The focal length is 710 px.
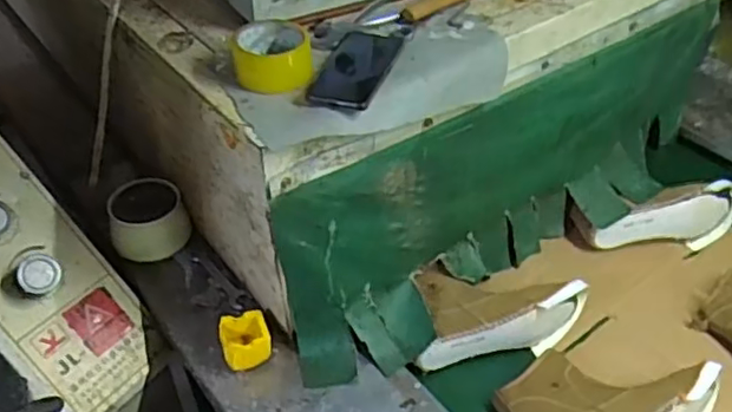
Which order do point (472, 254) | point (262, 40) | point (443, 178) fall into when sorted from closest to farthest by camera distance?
point (262, 40), point (443, 178), point (472, 254)

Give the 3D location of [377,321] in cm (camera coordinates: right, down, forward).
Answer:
(1.5, 15.9, 97.1)

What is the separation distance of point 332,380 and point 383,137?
0.331 m

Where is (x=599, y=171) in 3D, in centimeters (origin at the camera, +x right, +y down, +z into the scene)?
(38.9, -5.7, 117.9)

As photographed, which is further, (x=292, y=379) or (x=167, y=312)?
(x=167, y=312)

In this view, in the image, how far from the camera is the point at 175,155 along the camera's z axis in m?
1.020

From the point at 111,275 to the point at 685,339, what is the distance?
2.808ft

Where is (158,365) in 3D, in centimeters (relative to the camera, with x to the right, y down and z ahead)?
(-31.3, 24.1, 106.4)

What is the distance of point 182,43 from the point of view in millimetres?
926

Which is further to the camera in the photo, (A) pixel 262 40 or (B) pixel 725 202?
(B) pixel 725 202

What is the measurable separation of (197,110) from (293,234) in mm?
193

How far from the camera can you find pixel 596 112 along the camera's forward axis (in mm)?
1137

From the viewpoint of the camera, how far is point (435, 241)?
1.026 meters

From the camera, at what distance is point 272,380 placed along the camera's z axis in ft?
3.074

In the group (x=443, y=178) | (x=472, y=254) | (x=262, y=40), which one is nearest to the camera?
(x=262, y=40)

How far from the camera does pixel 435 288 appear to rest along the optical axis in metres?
1.037

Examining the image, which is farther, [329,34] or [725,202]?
[725,202]

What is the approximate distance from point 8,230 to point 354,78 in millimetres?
543

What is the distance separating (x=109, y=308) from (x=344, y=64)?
504 mm

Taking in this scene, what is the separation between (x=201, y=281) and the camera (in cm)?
107.6

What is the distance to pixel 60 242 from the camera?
102.4cm

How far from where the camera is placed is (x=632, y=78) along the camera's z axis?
114.6 centimetres

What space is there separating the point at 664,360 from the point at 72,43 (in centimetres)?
113.6
